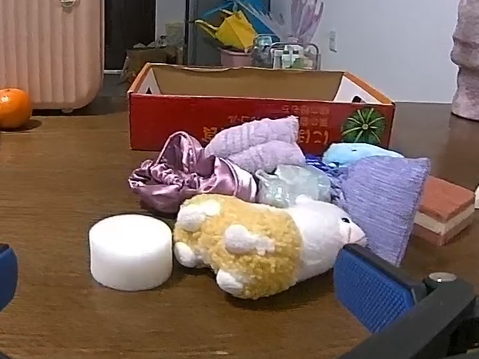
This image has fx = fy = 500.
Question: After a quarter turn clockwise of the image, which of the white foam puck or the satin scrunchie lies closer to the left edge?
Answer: The white foam puck

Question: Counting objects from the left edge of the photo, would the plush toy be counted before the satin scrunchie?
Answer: No

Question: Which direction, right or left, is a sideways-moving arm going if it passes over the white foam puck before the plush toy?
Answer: Right

